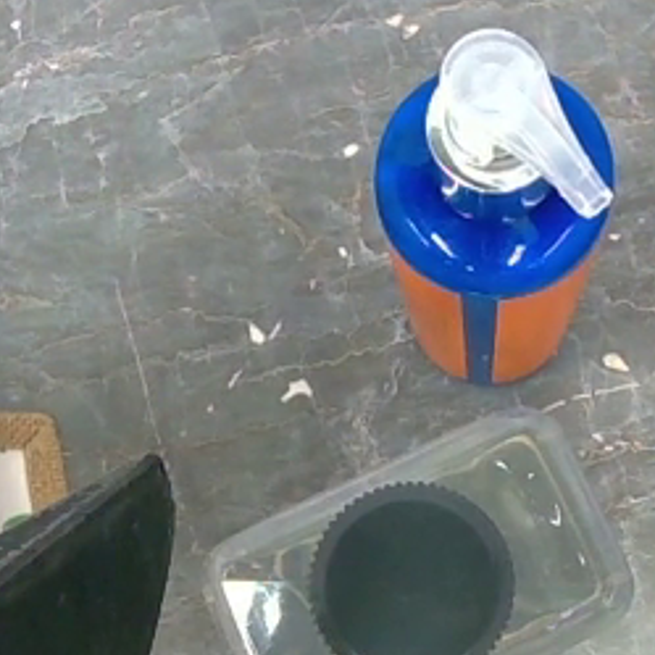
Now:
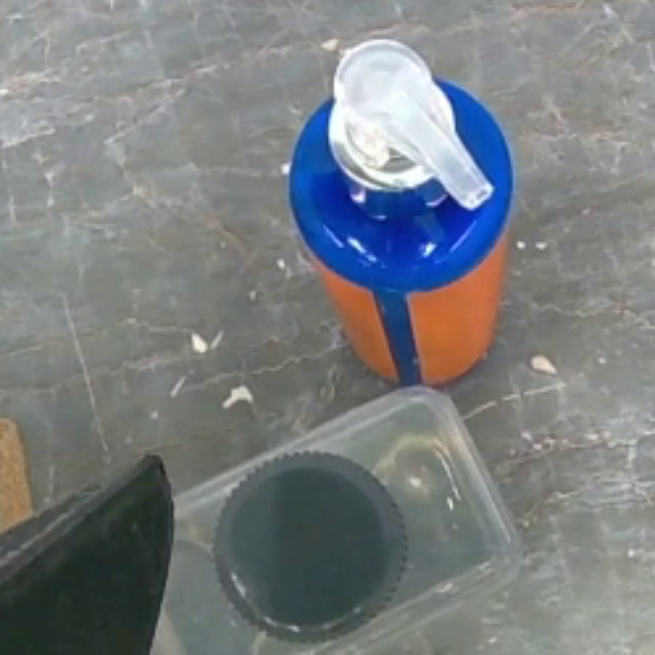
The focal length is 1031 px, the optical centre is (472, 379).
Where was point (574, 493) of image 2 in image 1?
[647, 498]
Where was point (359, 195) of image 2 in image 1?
[449, 192]
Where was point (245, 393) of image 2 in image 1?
[305, 387]
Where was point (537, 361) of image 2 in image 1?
[610, 359]
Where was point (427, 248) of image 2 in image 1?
[518, 250]
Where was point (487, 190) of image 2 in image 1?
[606, 197]
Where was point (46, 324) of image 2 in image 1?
[97, 312]
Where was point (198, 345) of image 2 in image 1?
[256, 336]
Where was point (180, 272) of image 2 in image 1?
[237, 259]
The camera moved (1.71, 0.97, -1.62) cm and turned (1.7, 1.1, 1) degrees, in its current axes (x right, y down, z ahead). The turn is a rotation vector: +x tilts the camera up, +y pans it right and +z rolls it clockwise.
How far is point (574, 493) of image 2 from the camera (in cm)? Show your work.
In image 1: (647, 498)
Lens distortion: small
Without the rotation = (647, 498) rotated by (-1.7, -1.1, -1) degrees = (630, 526)
Disparity in x = 630 - 574 = 56 px
Pixels from centre = 630 - 472 = 158 px
Depth = (focal length * move right - pixels from centre * move ahead) / disparity = (1031 * 1.71 - 158 * (-1.62)) / 56 = (1763.01 - (-255.96)) / 56 = 2018.97 / 56 = 36.1 cm
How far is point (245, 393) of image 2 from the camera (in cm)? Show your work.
In image 1: (305, 387)
Lens distortion: small
Without the rotation = (305, 387) rotated by (-1.7, -1.1, -1) degrees = (285, 421)
Disparity in x = 285 - 245 = 40 px
Pixels from centre = 285 - 472 = -187 px
Depth = (focal length * move right - pixels from centre * move ahead) / disparity = (1031 * 1.71 - (-187) * (-1.62)) / 40 = (1763.01 - 302.94) / 40 = 1460.07 / 40 = 36.5 cm
